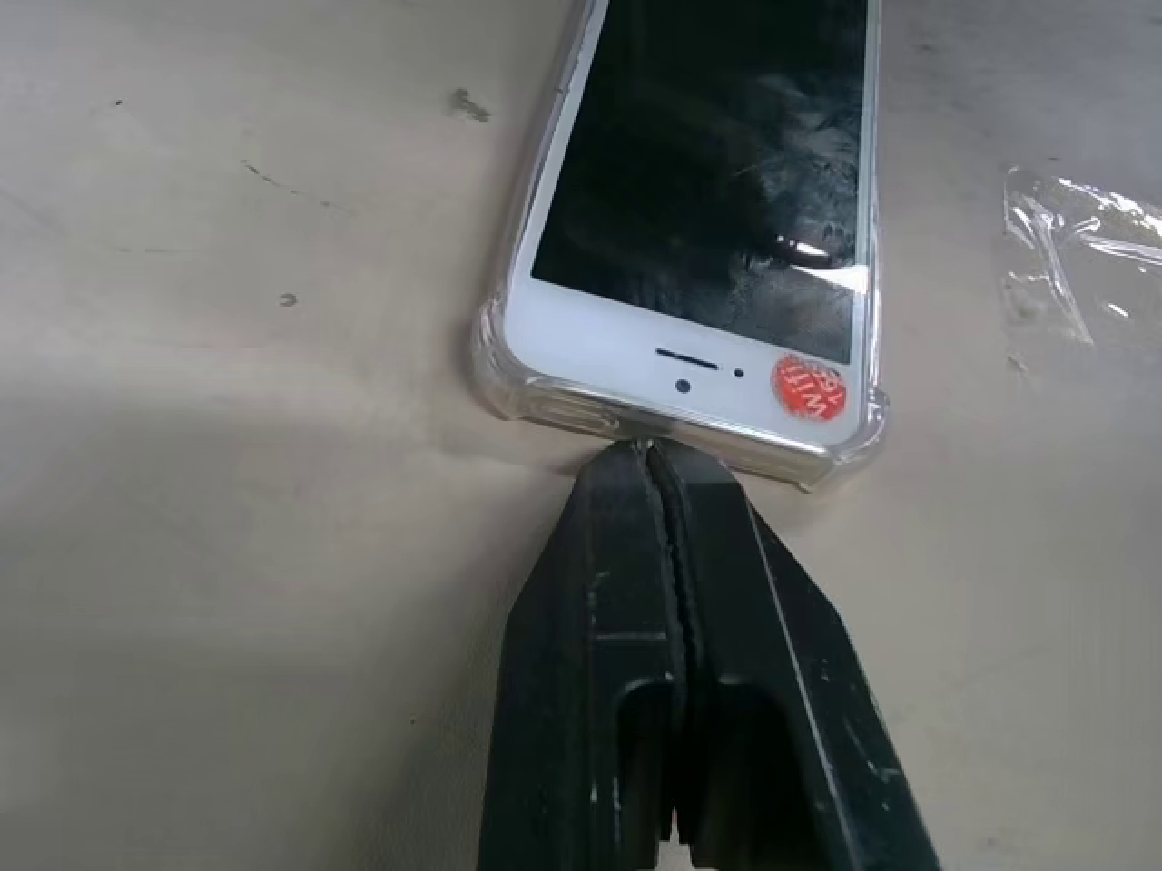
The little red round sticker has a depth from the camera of four inches.
